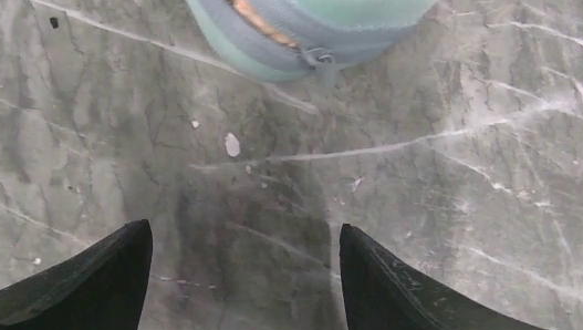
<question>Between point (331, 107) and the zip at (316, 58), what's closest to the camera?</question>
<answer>the zip at (316, 58)</answer>
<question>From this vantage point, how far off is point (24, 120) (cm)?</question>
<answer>17.2 cm</answer>
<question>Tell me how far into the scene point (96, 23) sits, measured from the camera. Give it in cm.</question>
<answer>17.6 cm</answer>
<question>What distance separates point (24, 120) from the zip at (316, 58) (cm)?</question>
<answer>11.5 cm</answer>
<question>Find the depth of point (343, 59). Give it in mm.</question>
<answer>130 mm</answer>
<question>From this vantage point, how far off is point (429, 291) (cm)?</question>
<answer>9.3 cm</answer>
